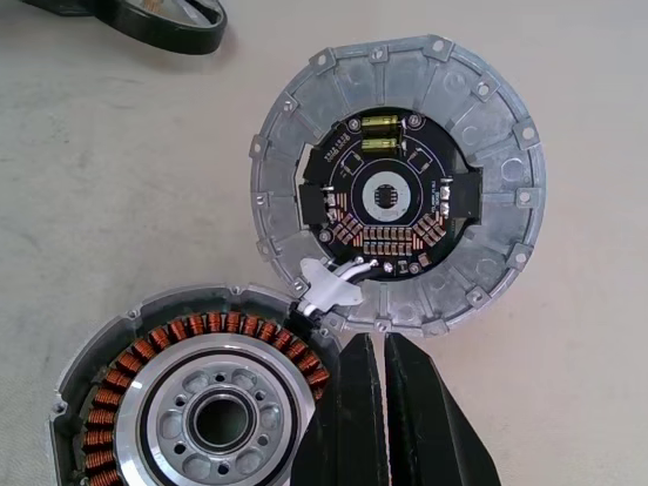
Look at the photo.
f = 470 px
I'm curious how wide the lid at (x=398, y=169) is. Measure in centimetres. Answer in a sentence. The lid at (x=398, y=169) is approximately 8.5 cm in width.
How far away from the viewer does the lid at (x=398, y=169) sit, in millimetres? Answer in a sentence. The z-distance from the camera to the lid at (x=398, y=169) is 135 mm.
